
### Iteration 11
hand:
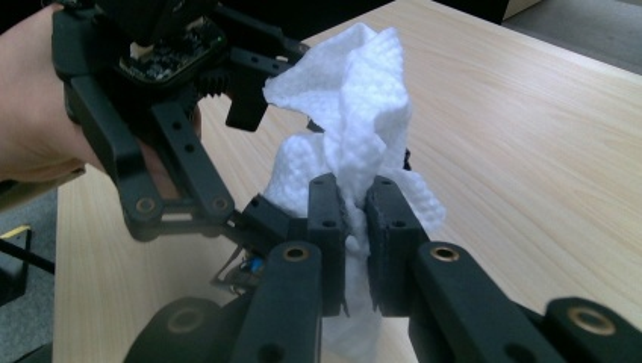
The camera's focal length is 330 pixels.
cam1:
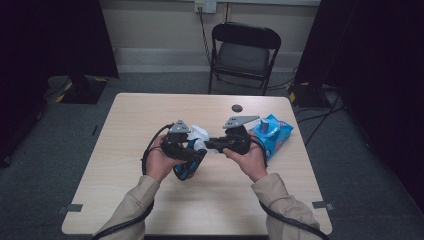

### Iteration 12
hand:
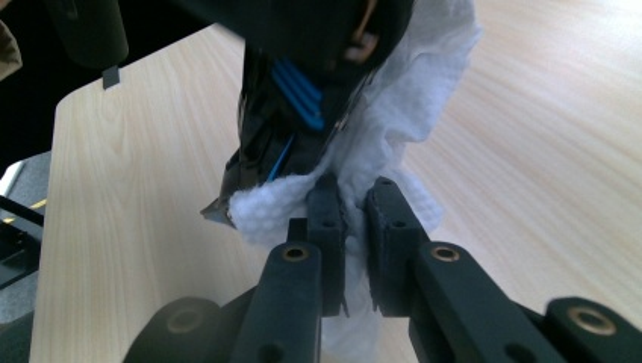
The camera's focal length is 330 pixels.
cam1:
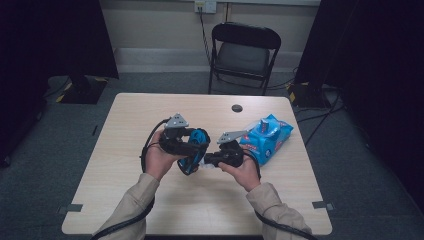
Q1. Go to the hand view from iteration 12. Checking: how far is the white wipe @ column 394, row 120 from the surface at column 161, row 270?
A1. around 19.3 cm

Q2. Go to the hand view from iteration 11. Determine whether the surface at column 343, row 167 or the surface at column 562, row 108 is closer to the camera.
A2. the surface at column 343, row 167

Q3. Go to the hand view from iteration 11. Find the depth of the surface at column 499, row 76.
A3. around 38.1 cm

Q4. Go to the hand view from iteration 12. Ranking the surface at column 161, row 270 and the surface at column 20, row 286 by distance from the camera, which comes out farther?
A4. the surface at column 20, row 286

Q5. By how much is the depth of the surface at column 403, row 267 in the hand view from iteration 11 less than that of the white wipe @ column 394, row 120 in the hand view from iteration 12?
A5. 2.6 cm

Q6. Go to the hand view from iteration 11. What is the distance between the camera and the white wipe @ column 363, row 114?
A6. around 9.3 cm

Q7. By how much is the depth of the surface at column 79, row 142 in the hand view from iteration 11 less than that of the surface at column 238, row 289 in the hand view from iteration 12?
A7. 6.6 cm

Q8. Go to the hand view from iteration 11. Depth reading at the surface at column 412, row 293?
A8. around 7.3 cm

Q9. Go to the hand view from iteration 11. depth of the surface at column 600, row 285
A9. around 22.0 cm

